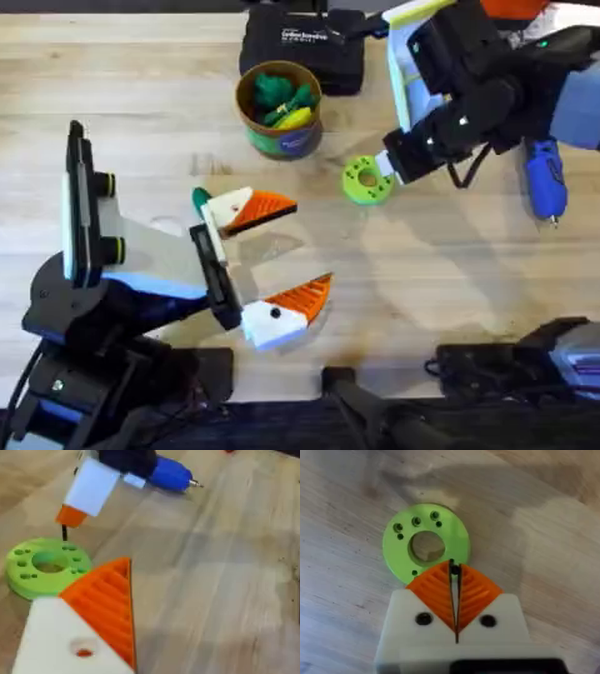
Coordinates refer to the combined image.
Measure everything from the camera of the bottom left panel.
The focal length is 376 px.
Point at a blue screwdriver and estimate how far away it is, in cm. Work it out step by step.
Pixel: (168, 474)
Edges: (172, 490), (182, 466)
Apparent span = √((182 - 172)² + (490 - 466)²) = 26 px
Physical span ≈ 4.2 cm
Depth = focal length · physical span / apparent span = 376 · 4.2 / 26 = 60.7 cm
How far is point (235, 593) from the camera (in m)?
0.443
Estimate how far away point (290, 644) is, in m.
0.394
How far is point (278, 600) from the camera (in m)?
0.449
